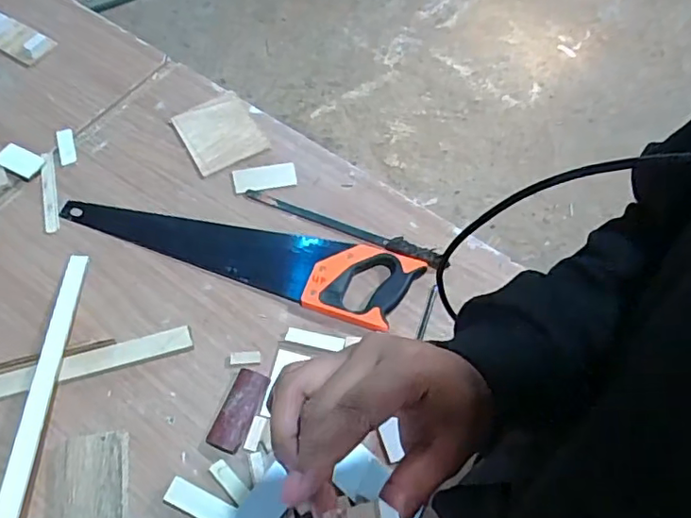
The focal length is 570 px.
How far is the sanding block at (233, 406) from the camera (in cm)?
69.4
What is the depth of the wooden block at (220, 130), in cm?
91.7
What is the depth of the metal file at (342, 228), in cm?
82.4
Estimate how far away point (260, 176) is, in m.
0.88
